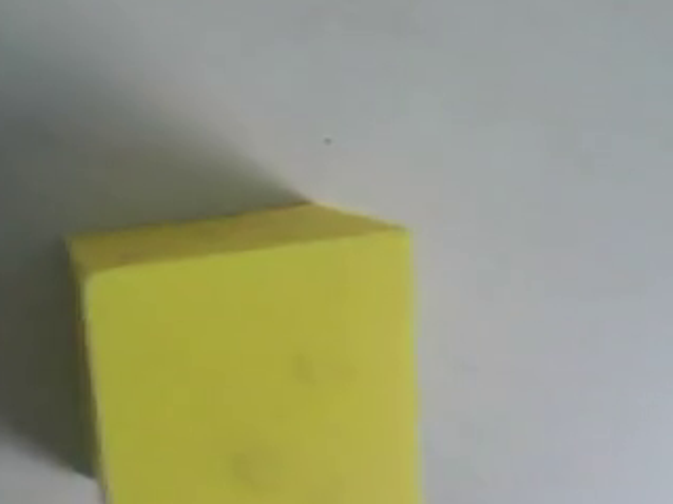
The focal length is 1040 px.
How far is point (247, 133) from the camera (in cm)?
23.9
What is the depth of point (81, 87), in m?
0.229
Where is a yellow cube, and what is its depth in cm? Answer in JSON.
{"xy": [252, 336], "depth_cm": 18.9}
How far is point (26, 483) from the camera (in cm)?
24.8
